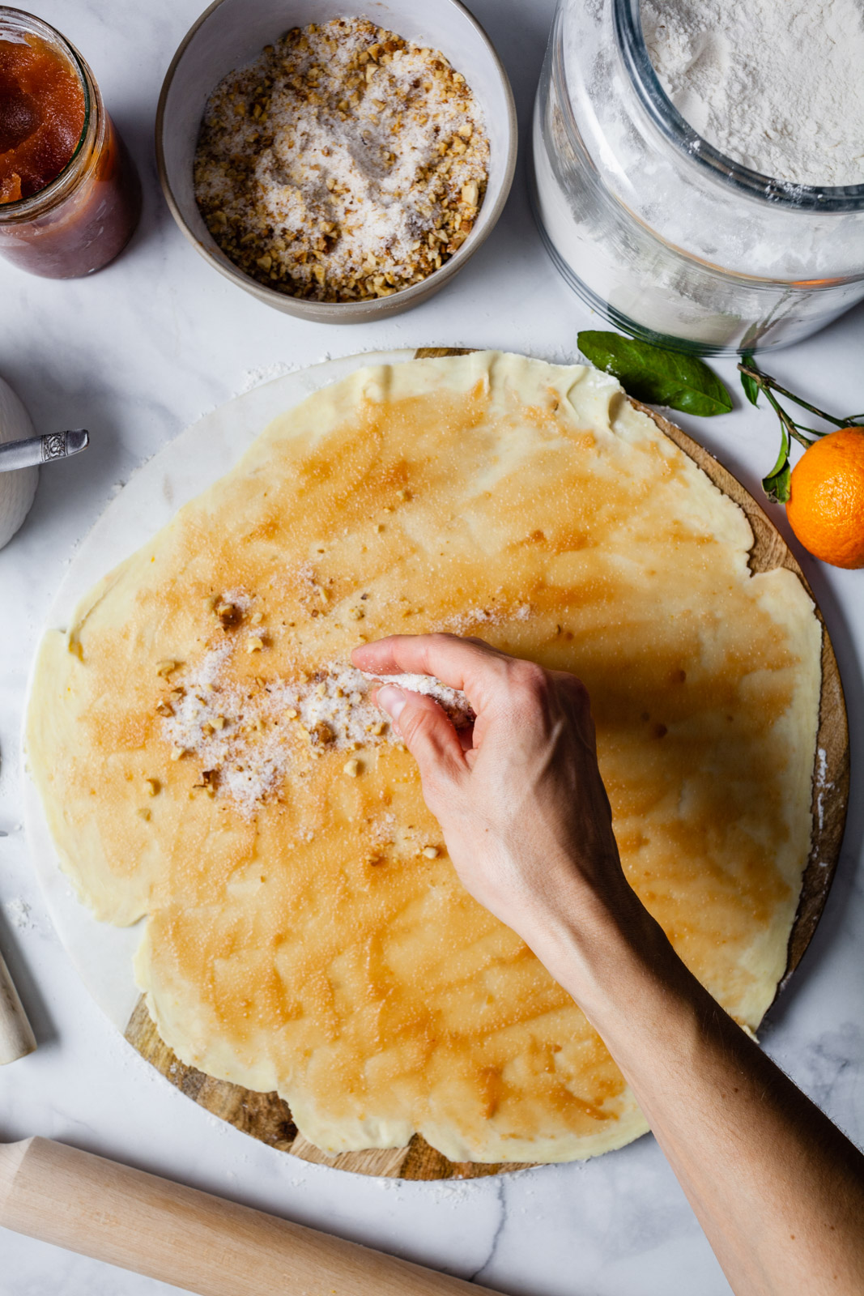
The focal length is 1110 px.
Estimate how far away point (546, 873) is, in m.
0.403
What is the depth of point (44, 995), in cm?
51.4
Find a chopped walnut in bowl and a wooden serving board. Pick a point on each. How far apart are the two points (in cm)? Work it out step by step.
Chopped walnut in bowl: at (342, 164), depth ≈ 46.8 cm
Wooden serving board: at (806, 918), depth ≈ 49.6 cm
Gap across the image ≈ 38.4 cm
Depth gap = 49.6 - 46.8 = 2.8 cm
Distance = sqrt(gap across the image^2 + depth gap^2) = sqrt(38.4^2 + 2.8^2) = 38.5 cm
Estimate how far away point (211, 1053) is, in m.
0.484
